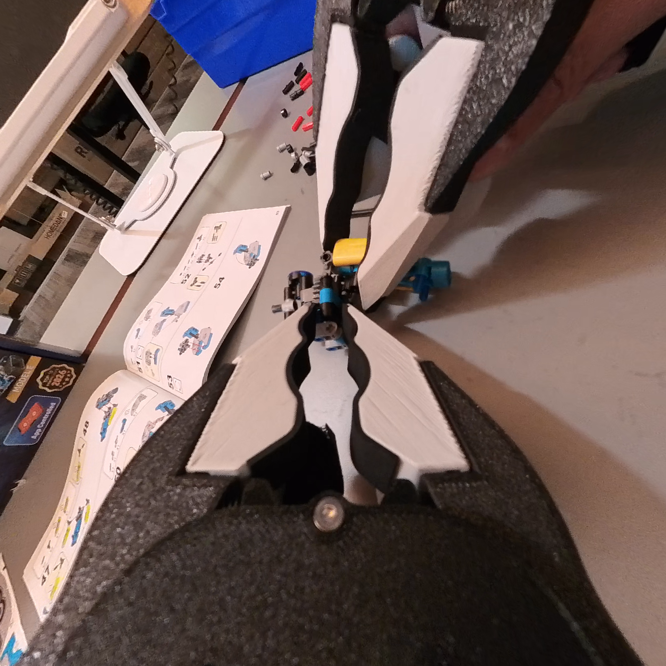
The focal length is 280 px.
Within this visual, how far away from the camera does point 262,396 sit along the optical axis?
0.081 meters

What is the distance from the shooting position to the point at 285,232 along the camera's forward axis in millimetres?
238

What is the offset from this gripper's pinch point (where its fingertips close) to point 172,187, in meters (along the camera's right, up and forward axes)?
(-0.214, 0.179, 0.220)

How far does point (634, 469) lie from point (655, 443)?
12 millimetres

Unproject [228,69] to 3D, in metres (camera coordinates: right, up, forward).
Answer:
(-0.148, 0.371, 0.393)

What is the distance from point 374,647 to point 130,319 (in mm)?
364

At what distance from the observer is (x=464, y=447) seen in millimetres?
68

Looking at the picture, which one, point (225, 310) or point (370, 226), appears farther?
point (225, 310)

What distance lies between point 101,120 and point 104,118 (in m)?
0.020

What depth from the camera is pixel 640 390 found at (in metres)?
0.106

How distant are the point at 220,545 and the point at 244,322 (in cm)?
18.9

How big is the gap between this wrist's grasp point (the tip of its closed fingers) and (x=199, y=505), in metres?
0.111

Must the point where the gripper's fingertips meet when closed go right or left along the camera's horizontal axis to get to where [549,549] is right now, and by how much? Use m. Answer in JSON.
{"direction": "right", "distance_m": 0.039}

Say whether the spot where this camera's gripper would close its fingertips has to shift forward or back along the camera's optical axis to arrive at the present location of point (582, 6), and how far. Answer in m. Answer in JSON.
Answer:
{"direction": "back", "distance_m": 0.094}

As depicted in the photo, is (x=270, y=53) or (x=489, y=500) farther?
(x=270, y=53)

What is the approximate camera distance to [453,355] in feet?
0.463

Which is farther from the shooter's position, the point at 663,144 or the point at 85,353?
the point at 85,353

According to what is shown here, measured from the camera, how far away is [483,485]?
6.0cm

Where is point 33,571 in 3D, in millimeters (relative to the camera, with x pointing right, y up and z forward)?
(-250, -198, 233)

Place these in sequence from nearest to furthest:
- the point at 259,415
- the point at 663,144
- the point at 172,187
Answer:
the point at 259,415 < the point at 663,144 < the point at 172,187

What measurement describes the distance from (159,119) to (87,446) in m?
3.398

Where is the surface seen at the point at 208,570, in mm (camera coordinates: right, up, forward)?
(-20, -38, 45)

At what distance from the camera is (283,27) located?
0.317 m

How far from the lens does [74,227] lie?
2929 millimetres

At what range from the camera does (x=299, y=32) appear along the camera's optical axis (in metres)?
0.317

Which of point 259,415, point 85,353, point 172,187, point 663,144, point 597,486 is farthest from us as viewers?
point 172,187

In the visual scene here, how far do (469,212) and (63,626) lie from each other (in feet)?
0.679
